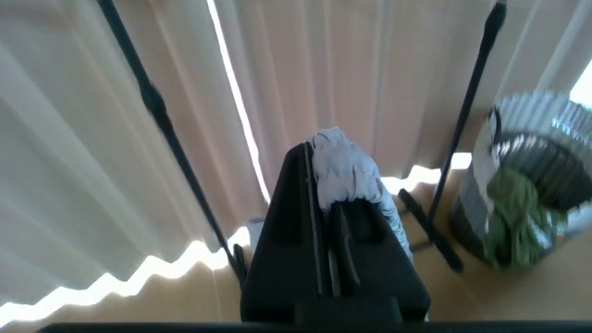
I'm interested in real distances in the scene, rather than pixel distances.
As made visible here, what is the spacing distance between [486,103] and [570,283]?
0.682 metres

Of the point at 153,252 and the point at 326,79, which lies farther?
the point at 153,252

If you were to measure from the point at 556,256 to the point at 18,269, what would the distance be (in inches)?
72.67

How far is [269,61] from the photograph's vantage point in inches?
31.93

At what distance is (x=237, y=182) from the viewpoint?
1045 mm

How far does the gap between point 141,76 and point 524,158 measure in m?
1.291

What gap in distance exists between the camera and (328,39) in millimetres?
811

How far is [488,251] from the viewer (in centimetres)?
82.1

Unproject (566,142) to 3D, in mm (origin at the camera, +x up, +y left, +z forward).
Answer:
(77, -916, 1014)

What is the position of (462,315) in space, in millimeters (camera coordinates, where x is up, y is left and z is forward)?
(-486, -544, 975)

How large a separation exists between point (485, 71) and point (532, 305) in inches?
31.49

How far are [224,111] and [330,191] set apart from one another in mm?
782

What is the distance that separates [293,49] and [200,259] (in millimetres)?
895

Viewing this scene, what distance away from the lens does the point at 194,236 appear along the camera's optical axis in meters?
1.194

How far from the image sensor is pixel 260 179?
1.043 meters

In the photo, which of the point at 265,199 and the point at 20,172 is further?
the point at 265,199

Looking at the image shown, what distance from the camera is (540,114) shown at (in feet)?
3.421

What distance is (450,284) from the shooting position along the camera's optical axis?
105.0 centimetres

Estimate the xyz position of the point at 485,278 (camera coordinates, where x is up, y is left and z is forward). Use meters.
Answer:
(-0.394, -0.666, 1.049)

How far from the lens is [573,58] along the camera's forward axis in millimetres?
1175

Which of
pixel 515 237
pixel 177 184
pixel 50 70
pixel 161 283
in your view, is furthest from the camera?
pixel 161 283

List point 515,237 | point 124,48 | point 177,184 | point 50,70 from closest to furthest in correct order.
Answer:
1. point 124,48
2. point 50,70
3. point 515,237
4. point 177,184

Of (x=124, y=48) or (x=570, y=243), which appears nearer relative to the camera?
(x=124, y=48)
